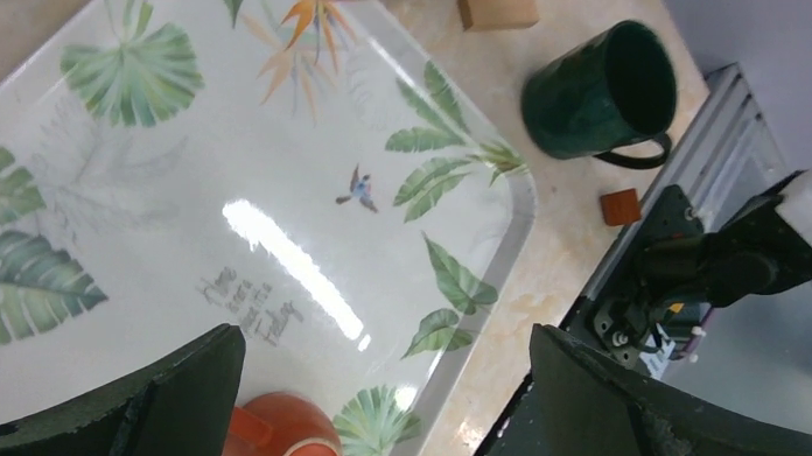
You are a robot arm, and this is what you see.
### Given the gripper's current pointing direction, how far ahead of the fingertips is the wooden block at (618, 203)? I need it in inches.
10.1in

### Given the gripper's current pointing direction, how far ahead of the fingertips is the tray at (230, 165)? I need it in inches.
6.2in

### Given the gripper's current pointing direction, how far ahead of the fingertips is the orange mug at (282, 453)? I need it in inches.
0.4in

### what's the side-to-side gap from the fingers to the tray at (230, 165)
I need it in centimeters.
left 9.1cm

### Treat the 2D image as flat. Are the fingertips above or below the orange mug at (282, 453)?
above

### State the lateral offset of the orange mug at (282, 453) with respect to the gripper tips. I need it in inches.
left 2.0in

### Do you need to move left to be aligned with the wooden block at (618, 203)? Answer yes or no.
no

